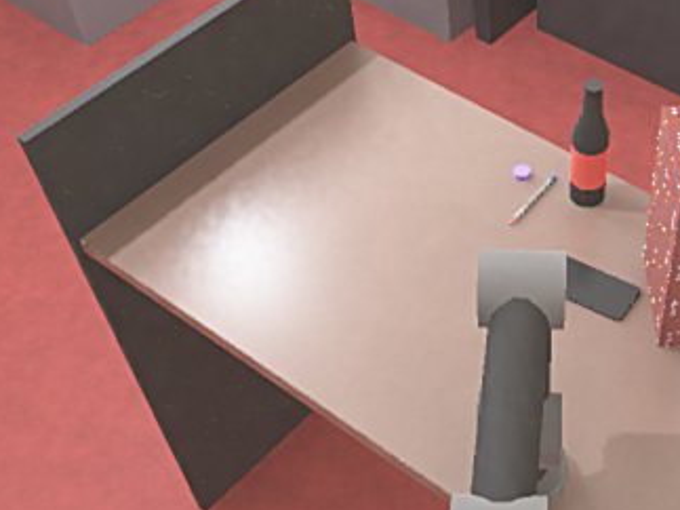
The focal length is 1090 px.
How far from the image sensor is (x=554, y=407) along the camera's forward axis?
1341mm

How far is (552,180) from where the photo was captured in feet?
6.037

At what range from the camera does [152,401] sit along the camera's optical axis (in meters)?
2.214

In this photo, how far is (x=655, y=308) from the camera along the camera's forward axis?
5.237 feet

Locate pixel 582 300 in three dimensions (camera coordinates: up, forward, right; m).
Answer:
(-0.067, 1.657, 0.371)

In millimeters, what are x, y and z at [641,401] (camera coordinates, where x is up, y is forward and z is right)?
(-208, 1525, 432)

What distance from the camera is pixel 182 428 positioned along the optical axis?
232.6 cm

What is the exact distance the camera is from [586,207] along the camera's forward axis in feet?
5.901

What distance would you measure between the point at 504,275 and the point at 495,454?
228 mm

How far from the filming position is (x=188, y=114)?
1943mm

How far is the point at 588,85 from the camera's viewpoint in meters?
1.651

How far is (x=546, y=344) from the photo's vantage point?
1307 mm

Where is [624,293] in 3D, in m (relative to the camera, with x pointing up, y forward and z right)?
(-0.056, 1.654, 0.438)
